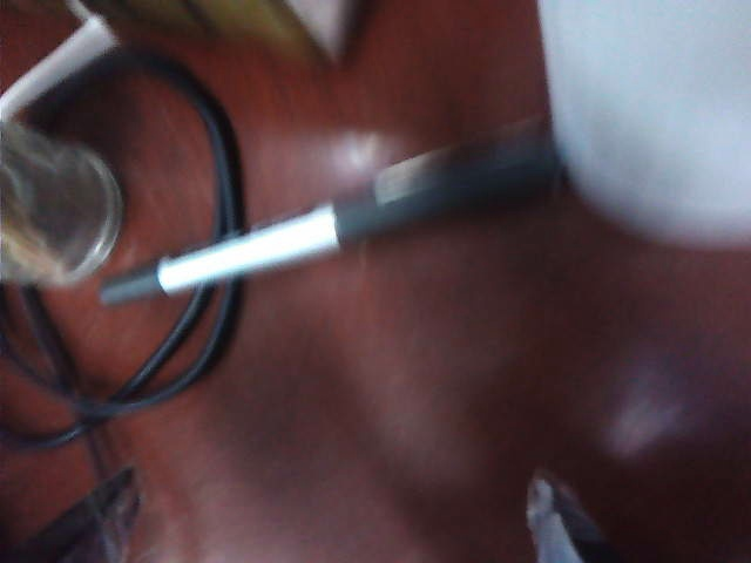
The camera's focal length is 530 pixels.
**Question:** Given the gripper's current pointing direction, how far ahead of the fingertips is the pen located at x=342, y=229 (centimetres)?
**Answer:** 6.9

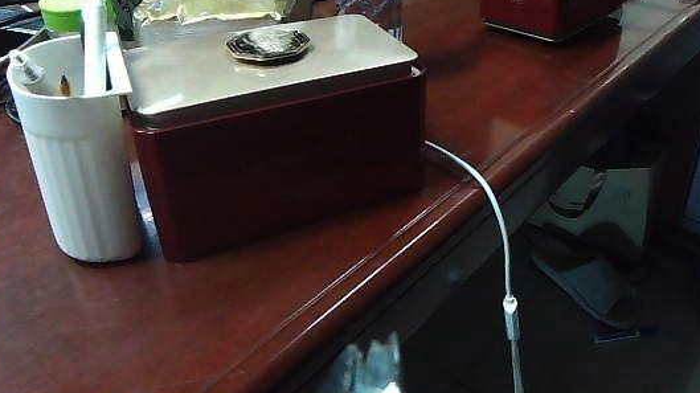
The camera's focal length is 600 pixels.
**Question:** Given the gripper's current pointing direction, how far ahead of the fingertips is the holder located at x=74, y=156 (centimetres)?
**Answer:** 17.5

